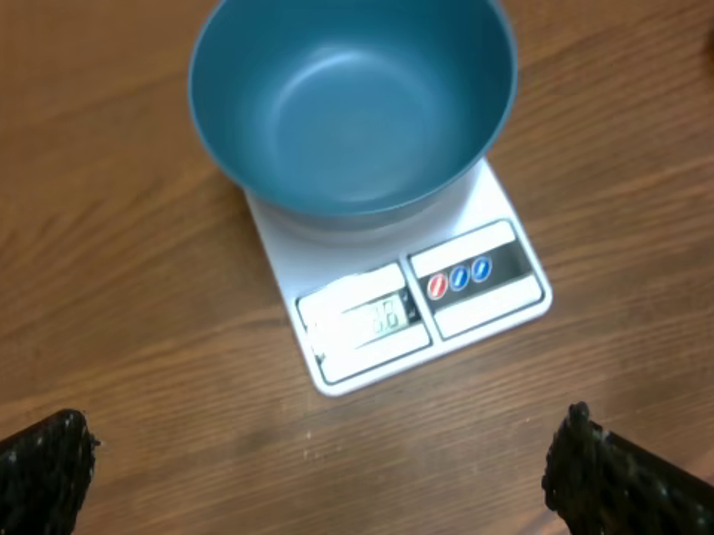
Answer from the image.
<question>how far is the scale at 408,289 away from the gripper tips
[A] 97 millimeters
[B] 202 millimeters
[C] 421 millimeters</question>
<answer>B</answer>
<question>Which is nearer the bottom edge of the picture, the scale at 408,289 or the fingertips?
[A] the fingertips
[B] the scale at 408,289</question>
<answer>A</answer>
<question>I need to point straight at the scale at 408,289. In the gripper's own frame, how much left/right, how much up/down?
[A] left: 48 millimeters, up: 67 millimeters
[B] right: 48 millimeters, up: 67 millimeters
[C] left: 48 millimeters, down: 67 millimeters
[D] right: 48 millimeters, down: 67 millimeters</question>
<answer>D</answer>
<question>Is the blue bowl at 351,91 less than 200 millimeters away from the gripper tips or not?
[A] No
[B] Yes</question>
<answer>A</answer>
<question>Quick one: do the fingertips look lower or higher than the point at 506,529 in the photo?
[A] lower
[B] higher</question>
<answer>B</answer>
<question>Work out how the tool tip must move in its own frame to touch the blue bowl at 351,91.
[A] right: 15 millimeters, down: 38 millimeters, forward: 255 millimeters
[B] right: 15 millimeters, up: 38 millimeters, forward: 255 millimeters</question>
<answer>B</answer>
